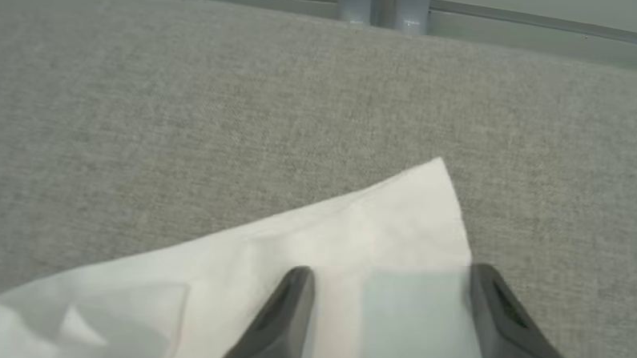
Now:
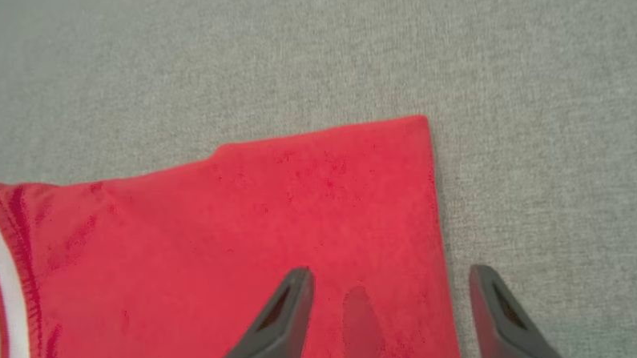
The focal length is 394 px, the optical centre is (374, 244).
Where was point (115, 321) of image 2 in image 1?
out of view
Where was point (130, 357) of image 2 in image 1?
out of view
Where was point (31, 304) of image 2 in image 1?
out of view
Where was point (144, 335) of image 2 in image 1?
out of view
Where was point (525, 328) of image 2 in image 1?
on the gripper
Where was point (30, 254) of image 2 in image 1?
out of view
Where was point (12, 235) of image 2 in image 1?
out of view
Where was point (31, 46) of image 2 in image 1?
out of view
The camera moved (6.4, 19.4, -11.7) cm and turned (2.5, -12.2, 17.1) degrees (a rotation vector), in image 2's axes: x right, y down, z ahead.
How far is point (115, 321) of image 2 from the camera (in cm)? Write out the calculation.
Match in image 1: out of view, so can't triangulate
Depth by eye ~ 19.6 cm
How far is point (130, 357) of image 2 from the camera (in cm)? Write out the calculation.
Match in image 1: out of view, so can't triangulate
Depth by eye ~ 18.9 cm
